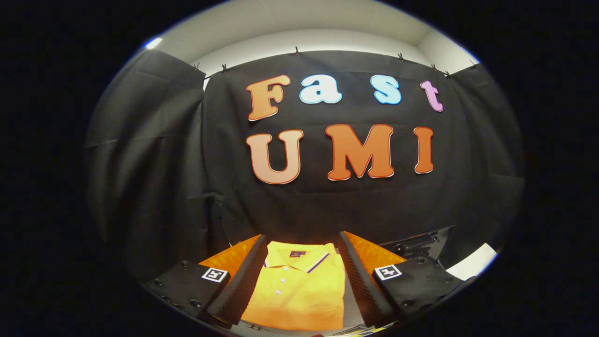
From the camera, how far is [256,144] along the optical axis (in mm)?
823

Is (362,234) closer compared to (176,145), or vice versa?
(176,145)

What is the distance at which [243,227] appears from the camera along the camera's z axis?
893 mm

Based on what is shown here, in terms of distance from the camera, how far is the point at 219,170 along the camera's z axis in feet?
2.790

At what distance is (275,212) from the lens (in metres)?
0.857

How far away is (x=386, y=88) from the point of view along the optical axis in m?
0.714

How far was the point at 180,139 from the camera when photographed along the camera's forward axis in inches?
25.85

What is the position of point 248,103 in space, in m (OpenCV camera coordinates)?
(-0.343, -0.483, 0.806)

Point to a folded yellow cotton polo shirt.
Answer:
(300, 290)

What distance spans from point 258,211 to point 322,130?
65.9cm

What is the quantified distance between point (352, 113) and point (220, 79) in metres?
1.019

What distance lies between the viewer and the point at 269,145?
32.14 inches

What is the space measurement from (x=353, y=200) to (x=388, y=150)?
1.244 feet

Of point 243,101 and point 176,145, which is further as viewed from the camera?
point 243,101

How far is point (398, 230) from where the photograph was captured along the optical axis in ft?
2.540

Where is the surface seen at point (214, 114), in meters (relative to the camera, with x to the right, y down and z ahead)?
(-0.600, -0.435, 0.815)

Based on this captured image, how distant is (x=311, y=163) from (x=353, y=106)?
449 millimetres
